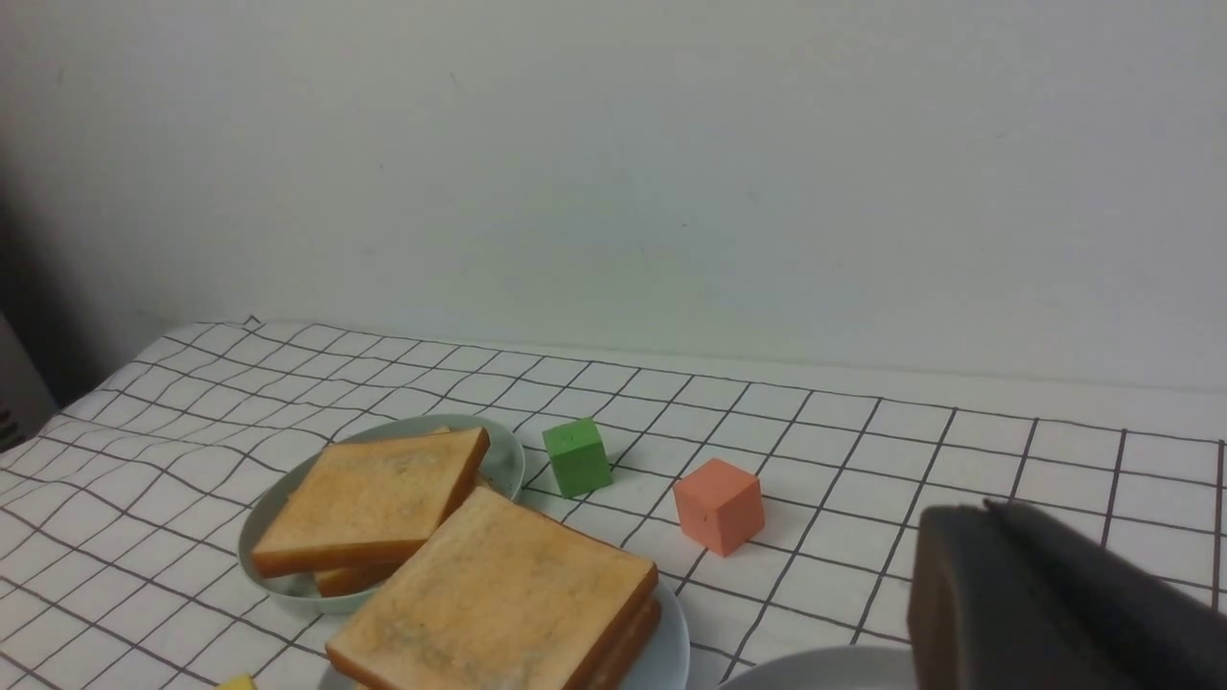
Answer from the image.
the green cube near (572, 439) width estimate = 0.035 metres
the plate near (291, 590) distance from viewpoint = 0.518 metres
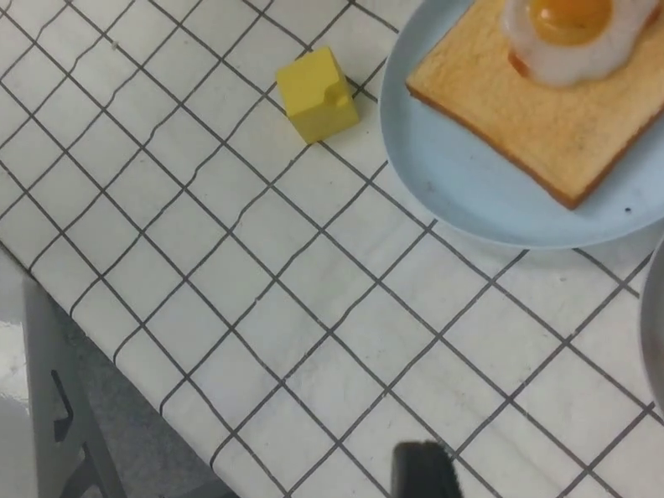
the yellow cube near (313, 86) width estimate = 0.038 metres
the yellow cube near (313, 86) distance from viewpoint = 0.435 metres
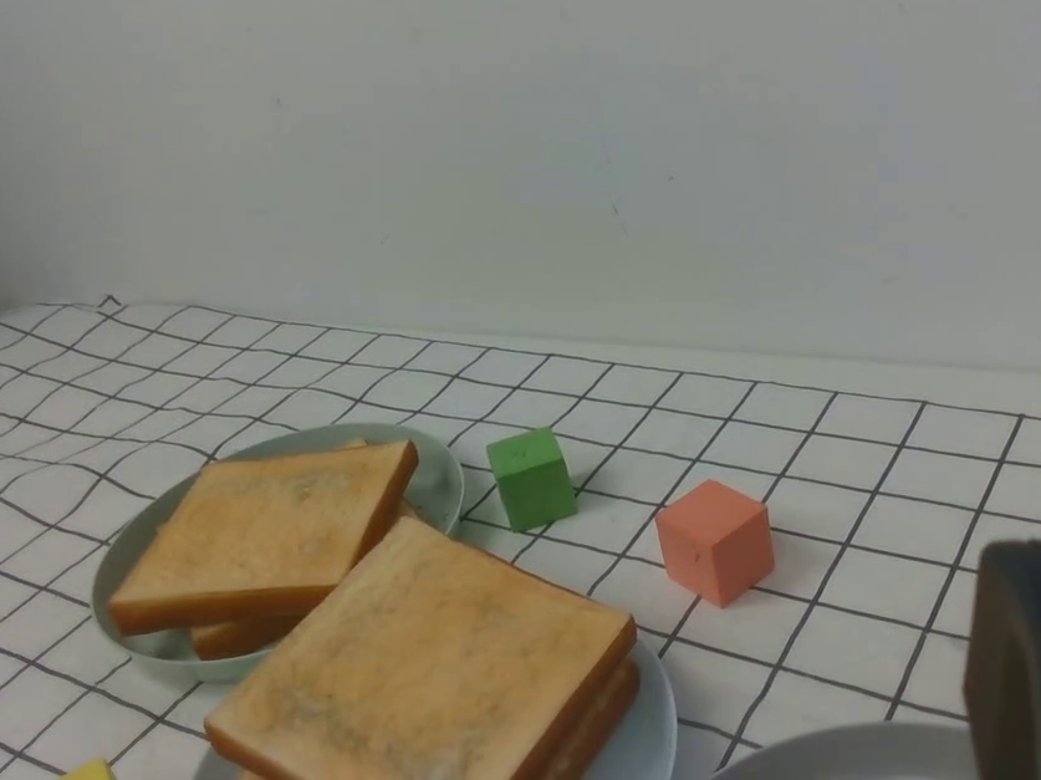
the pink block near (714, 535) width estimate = 0.054 metres
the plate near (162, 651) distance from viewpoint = 0.519 metres
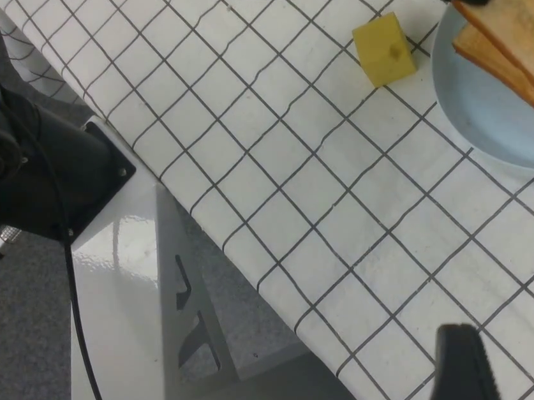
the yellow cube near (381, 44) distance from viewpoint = 0.432 metres
